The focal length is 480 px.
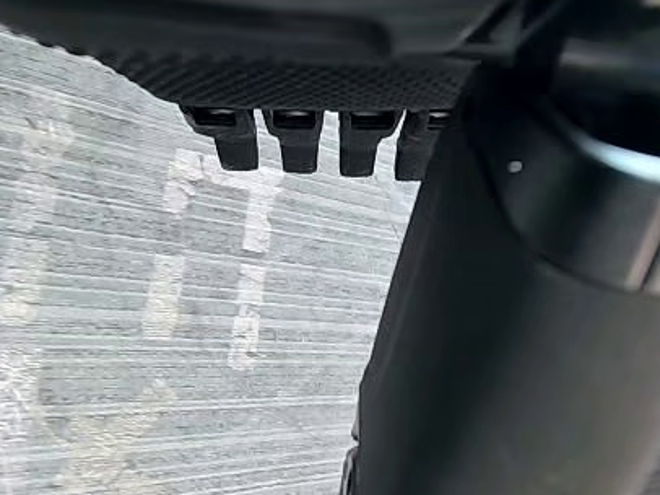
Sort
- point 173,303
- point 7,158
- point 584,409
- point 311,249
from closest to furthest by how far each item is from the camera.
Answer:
point 584,409 → point 7,158 → point 173,303 → point 311,249

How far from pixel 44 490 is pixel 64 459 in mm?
35

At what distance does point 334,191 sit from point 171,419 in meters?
0.401

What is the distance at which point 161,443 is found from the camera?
0.602m

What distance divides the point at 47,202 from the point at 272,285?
297 mm

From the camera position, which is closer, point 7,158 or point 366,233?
point 7,158

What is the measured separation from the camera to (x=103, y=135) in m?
0.588

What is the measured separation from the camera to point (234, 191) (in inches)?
26.72

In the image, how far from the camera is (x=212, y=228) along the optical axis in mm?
657

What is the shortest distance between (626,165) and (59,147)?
0.627 m

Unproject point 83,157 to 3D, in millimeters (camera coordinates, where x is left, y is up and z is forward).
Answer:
(288, 106, 574)

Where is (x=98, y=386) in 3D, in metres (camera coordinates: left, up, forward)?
(0.268, -0.161, 0.568)

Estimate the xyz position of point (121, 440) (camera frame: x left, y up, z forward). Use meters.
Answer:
(0.246, -0.228, 0.577)

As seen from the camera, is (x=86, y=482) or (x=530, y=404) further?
(x=86, y=482)

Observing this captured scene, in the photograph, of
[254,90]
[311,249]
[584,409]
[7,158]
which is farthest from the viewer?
[311,249]

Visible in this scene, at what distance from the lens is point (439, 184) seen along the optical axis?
5.7cm

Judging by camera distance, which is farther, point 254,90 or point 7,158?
point 7,158

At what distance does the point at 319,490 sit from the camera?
720 mm

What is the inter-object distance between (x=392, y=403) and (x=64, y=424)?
59.7 cm

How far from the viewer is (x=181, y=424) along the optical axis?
0.616m

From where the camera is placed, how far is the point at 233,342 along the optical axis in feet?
2.171

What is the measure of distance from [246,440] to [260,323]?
158 millimetres

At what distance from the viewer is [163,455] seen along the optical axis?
60.2 cm
